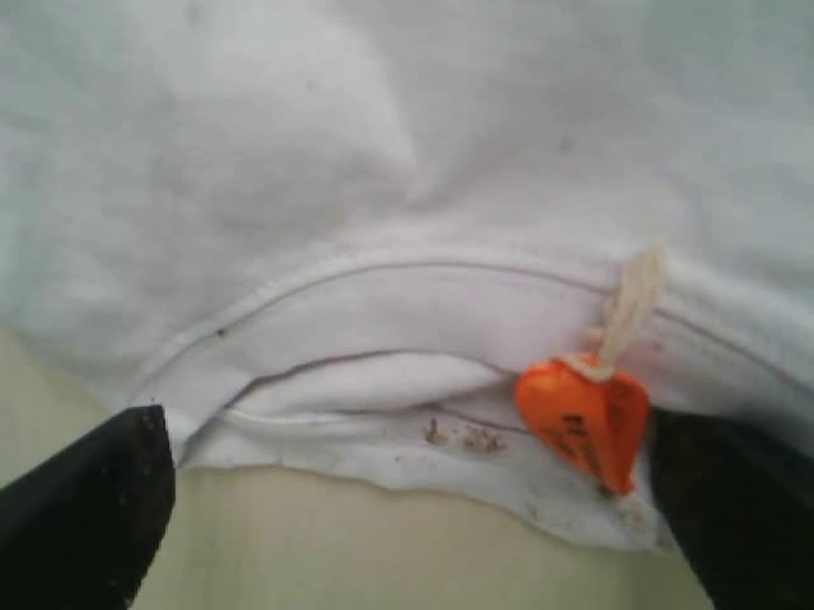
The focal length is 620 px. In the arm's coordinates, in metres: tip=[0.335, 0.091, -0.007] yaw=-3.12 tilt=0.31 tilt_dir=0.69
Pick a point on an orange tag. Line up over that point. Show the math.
Orange tag: at (592, 422)
Where the gripper would land: (427, 400)
Error right in the picture: about 0.031 m
Error up in the picture: about 0.012 m, after correcting for the viewing angle (in raw pixels, the point is below the landing spot)
Picture right, in the arm's axes = (cos(yaw), sin(yaw)) = (cos(-3.12), sin(-3.12)) = (-1.000, -0.022)
Picture up, in the arm's axes = (-sin(yaw), cos(yaw)) = (0.022, -1.000)
Move = error right * picture right + error up * picture up = 0.031 * (-1.000, -0.022) + 0.012 * (0.022, -1.000) = (-0.031, -0.013) m
New position = tip + move = (0.335, 0.091) + (-0.031, -0.013) = (0.304, 0.078) m
Distance to move = sqrt((-0.031)^2 + (-0.013)^2) = 0.034 m
Lined up already (within 0.02 m)? 0.034 >= 0.02, so no
